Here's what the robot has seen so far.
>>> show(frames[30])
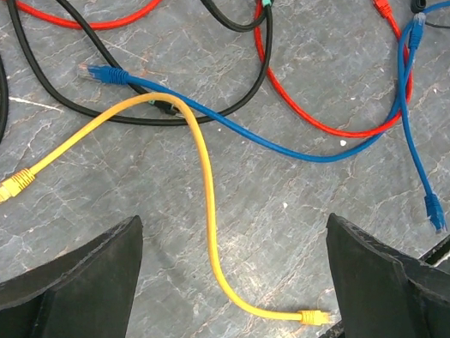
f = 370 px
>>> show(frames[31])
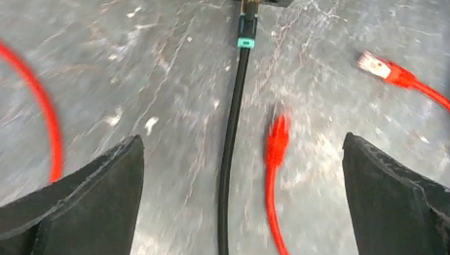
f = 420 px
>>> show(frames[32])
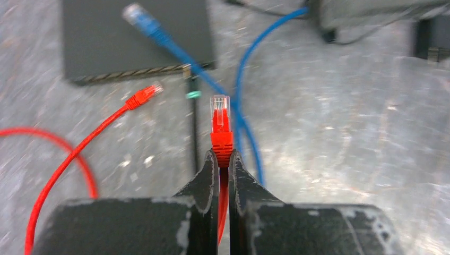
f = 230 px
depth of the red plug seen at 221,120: 13.8 cm.
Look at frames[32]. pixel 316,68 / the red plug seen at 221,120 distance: 18.0 cm.
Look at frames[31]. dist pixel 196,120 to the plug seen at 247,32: 7.0 cm.
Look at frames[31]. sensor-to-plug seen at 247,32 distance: 27.5 cm.
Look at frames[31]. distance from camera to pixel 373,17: 30.0 cm.
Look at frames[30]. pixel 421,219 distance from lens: 40.3 cm.
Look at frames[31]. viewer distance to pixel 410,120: 30.5 cm.
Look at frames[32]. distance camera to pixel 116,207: 3.3 cm.
